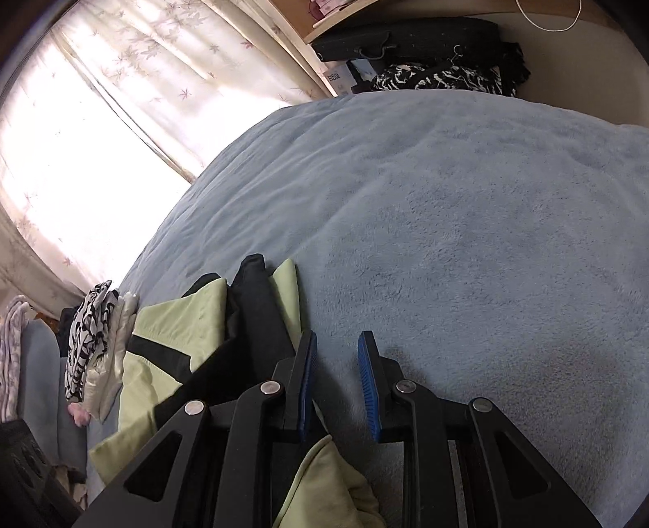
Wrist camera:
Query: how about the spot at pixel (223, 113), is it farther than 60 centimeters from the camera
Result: yes
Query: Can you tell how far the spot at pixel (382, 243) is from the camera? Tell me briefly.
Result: 19.7 centimeters, roughly.
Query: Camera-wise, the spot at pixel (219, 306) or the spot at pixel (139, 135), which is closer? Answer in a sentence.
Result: The nearer one is the spot at pixel (219, 306).
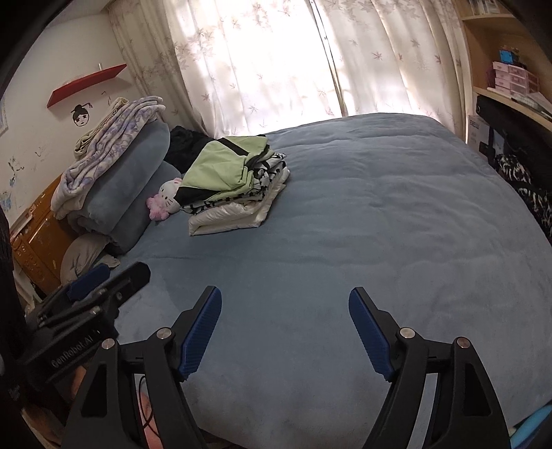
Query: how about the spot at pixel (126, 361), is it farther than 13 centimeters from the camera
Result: no
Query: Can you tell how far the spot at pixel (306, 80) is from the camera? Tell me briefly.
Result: 122.0 centimeters, roughly.
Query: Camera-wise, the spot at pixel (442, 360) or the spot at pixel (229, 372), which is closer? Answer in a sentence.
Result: The nearer one is the spot at pixel (442, 360).
